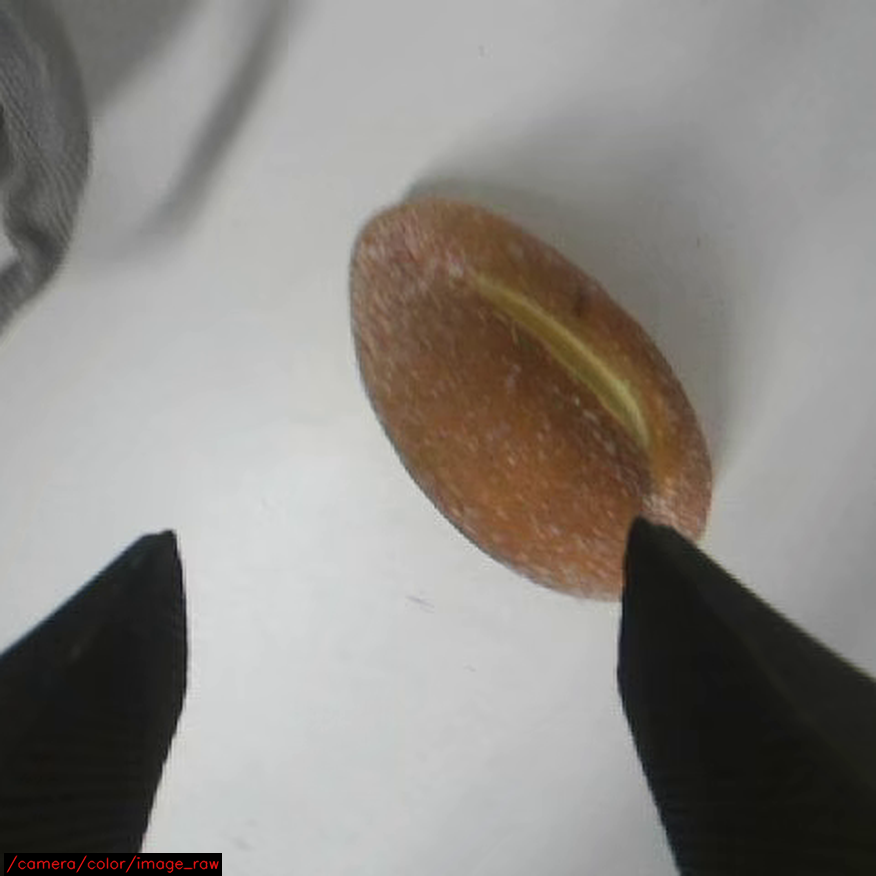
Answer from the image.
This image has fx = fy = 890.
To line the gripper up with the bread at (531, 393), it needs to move 3.0 cm to the right.
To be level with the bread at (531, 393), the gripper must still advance 7.7 cm.
